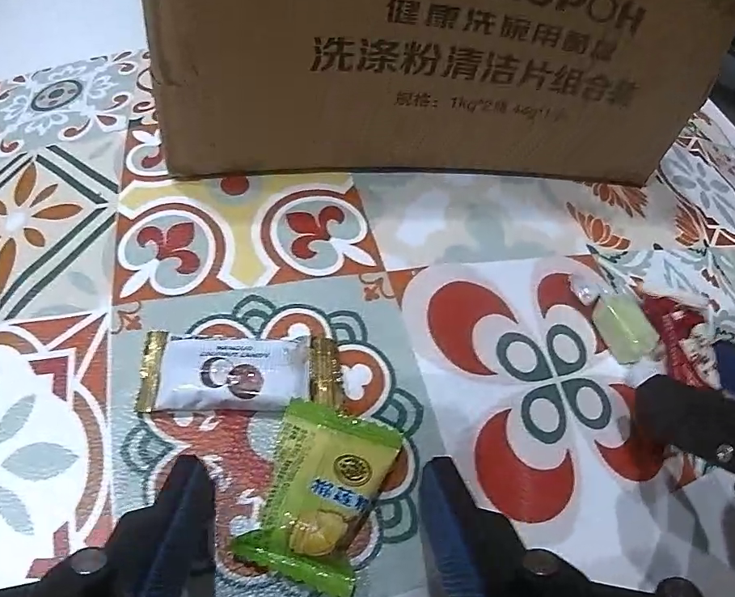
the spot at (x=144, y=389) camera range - 12.7 cm.
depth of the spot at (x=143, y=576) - 6.7 cm.
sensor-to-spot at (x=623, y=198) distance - 22.2 cm.
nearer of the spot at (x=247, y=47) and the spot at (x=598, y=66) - The spot at (x=247, y=47).
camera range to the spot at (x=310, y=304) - 15.5 cm.
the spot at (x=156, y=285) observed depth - 15.1 cm.
